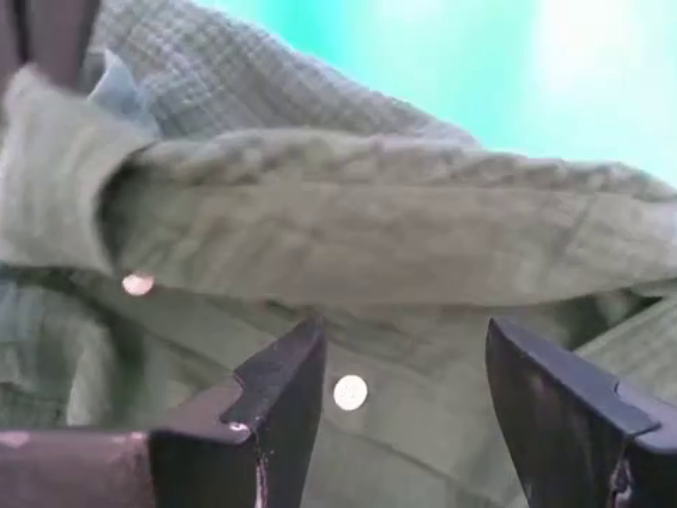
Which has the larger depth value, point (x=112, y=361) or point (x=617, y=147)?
point (x=617, y=147)
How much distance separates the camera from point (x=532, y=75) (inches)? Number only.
8.5
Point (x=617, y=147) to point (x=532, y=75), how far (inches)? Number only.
2.1
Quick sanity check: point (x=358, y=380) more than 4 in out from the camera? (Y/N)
Y.
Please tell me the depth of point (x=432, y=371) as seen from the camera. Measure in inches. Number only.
6.3
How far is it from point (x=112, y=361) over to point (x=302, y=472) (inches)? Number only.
4.1
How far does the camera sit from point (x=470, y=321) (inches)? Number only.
6.3
